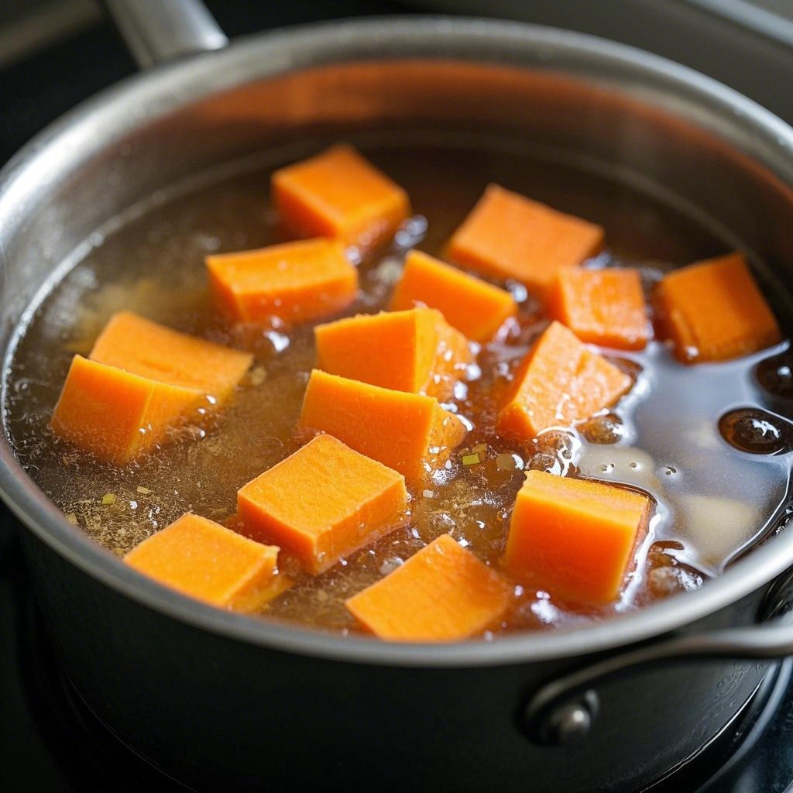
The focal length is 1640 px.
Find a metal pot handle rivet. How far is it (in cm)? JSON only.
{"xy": [564, 722], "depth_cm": 35.1}
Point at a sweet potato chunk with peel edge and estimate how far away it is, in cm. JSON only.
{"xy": [323, 502], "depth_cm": 40.1}
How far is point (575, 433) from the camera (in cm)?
43.9
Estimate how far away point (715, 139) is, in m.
0.498
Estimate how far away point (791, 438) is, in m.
0.443
